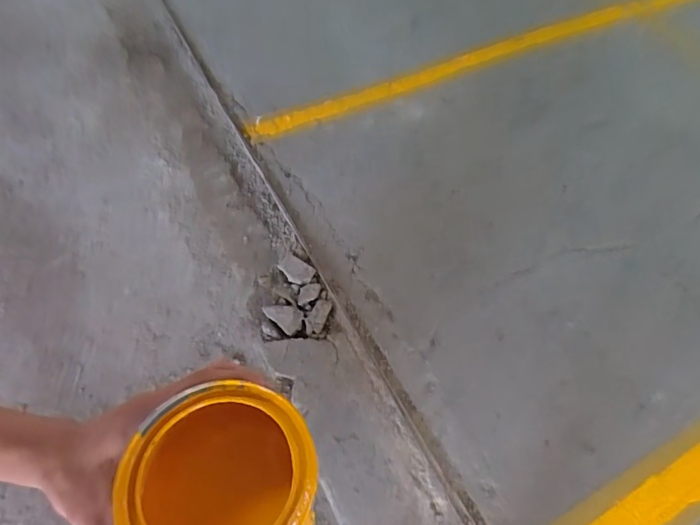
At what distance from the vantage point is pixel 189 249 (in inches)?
55.74

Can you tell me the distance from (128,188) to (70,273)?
34.1 cm

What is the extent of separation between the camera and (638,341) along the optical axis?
49.22 inches

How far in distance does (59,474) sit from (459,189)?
1520 mm

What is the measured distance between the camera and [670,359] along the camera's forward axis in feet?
4.022

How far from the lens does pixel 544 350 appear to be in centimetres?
122.8

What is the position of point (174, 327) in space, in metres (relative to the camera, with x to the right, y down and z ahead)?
(-0.488, 0.180, 1.299)

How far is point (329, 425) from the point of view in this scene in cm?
111.3

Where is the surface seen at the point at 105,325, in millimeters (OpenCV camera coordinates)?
(-682, 175, 1302)

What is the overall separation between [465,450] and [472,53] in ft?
4.853

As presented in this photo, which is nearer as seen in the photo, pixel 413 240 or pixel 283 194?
pixel 413 240

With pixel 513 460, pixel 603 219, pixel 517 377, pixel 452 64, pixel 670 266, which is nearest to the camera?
pixel 513 460

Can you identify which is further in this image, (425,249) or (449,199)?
(449,199)

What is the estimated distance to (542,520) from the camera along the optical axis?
1.016 meters

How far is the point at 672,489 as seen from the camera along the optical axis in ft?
3.437

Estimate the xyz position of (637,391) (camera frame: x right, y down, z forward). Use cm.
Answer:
(72.2, 32.3, 116.9)

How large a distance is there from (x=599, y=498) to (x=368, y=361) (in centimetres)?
59.9

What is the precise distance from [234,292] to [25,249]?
650 millimetres

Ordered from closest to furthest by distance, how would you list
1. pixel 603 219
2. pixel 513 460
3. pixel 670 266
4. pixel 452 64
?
pixel 513 460, pixel 670 266, pixel 603 219, pixel 452 64

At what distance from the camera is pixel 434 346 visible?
4.118 ft

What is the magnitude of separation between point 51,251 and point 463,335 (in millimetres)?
1239

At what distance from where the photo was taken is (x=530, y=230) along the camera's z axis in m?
1.514
